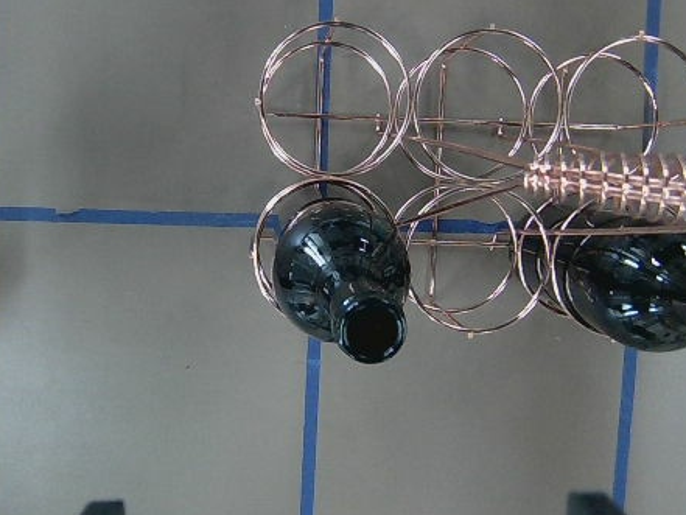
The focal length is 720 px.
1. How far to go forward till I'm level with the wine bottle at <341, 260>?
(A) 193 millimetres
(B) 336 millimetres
A
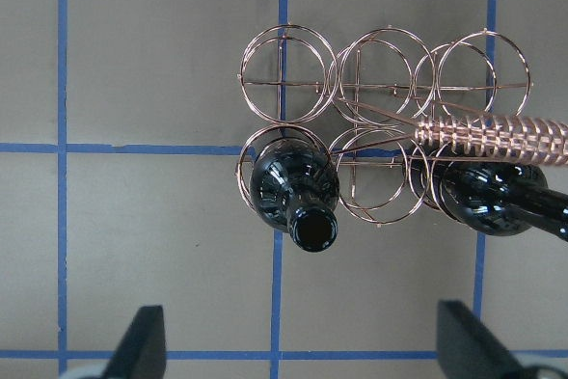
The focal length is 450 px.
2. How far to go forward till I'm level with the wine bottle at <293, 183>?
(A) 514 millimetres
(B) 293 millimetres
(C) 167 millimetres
C
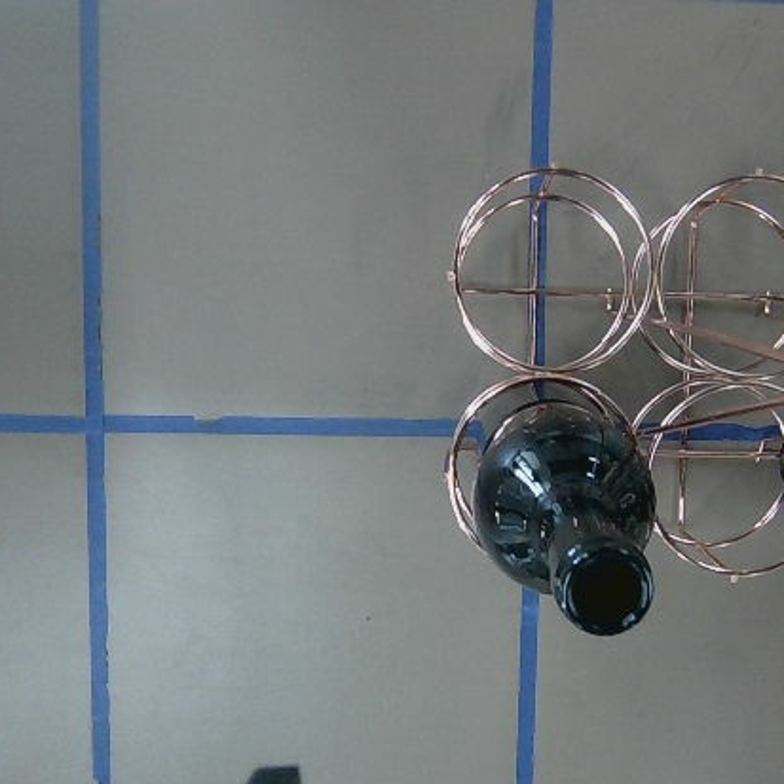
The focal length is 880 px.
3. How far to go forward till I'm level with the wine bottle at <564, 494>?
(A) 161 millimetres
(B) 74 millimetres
A
